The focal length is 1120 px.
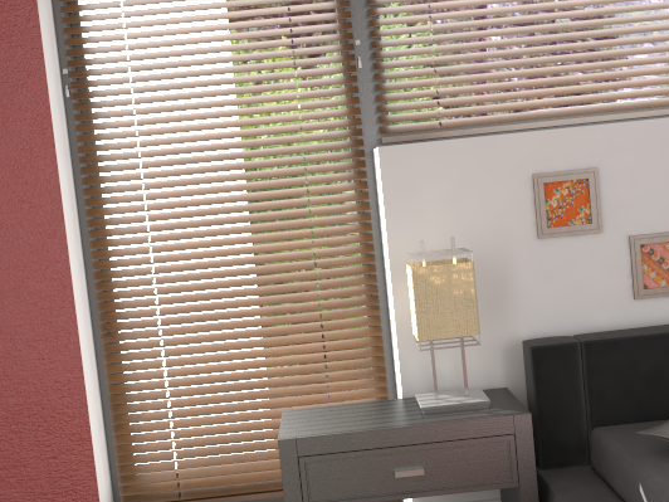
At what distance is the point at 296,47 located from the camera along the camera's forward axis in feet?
12.3

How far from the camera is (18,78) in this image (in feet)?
11.5

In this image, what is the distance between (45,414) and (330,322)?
0.97 m

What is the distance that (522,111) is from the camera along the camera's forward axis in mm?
3772

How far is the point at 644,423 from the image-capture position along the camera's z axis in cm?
326

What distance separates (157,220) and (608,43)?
1601 mm

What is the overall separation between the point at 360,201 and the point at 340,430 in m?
0.96

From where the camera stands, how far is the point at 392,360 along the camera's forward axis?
3783mm

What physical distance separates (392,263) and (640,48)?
3.70 feet

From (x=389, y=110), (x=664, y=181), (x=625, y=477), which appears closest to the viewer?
(x=625, y=477)

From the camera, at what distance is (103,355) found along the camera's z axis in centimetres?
377

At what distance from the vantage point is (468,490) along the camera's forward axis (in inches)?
120

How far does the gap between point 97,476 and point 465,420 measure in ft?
4.21

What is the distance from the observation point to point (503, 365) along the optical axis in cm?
348

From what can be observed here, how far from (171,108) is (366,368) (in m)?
1.09

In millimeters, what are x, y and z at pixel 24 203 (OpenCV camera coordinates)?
(-973, -149, 3527)

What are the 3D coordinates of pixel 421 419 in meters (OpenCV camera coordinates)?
(0.25, 0.47, 3.10)

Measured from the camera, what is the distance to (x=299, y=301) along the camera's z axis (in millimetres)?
3724

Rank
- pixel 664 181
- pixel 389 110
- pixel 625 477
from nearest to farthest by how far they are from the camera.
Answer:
pixel 625 477 → pixel 664 181 → pixel 389 110

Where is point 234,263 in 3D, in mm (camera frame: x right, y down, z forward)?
(-333, 43, 3723)

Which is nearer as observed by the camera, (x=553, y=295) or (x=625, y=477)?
(x=625, y=477)

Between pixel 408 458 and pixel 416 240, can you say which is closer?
pixel 408 458

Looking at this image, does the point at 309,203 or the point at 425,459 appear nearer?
the point at 425,459
